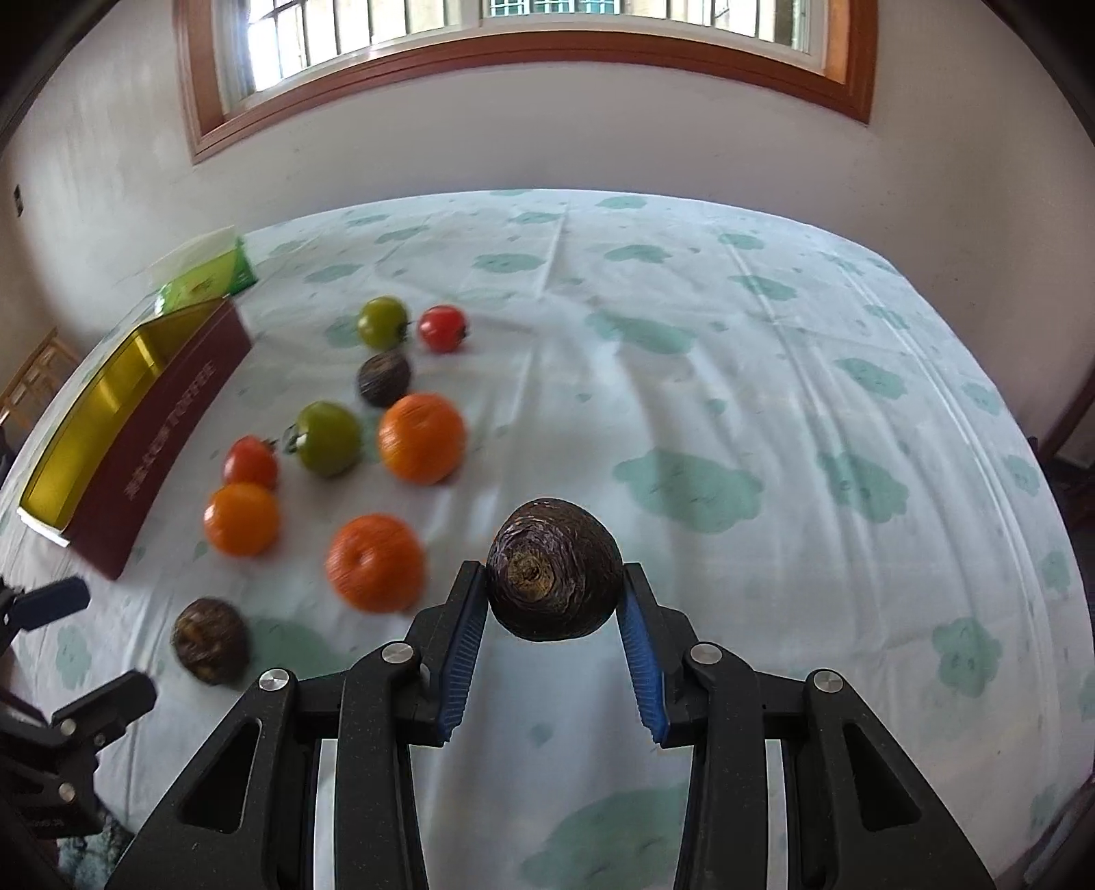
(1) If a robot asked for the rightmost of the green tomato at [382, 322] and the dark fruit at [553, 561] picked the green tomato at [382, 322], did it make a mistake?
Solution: Yes.
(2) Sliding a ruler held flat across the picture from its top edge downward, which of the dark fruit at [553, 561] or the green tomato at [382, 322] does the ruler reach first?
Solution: The green tomato.
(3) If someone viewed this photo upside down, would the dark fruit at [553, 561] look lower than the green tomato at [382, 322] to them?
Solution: No.
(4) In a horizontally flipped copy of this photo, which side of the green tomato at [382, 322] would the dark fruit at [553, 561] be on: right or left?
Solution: Left.
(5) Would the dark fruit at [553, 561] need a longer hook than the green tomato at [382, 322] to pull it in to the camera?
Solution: No.
